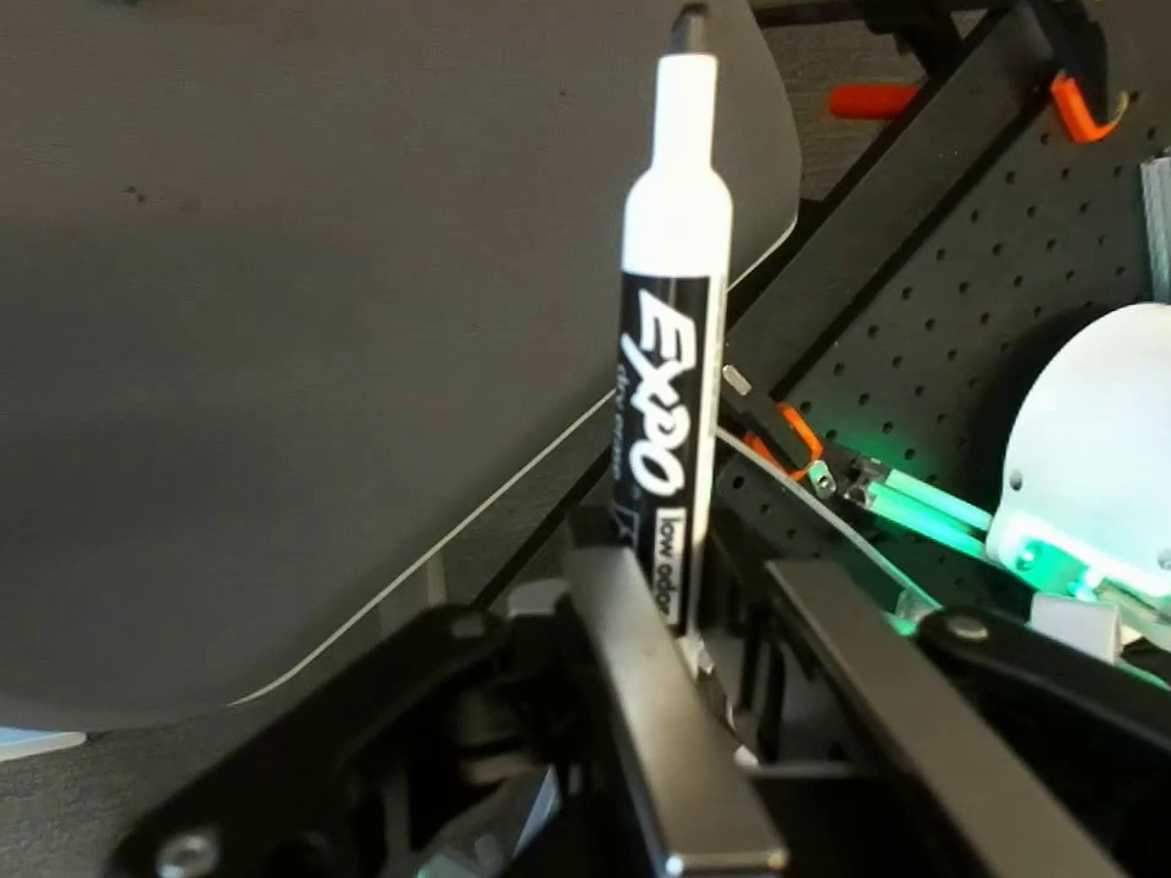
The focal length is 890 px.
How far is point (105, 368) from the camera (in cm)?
34.8
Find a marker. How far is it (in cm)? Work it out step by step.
Location: (681, 203)
Endpoints: (621, 314), (723, 322)
Size in the image = √((723 − 621)² + (322 − 314)²) = 102 px
Actual size ≈ 1.5 cm
Distance = focal length × actual size ÷ size in the image = 890 × 1.5 ÷ 102 = 13.1 cm
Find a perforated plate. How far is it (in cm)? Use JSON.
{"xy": [1022, 266], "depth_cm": 47.9}
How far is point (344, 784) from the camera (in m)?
0.089
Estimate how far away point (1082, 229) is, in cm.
48.3
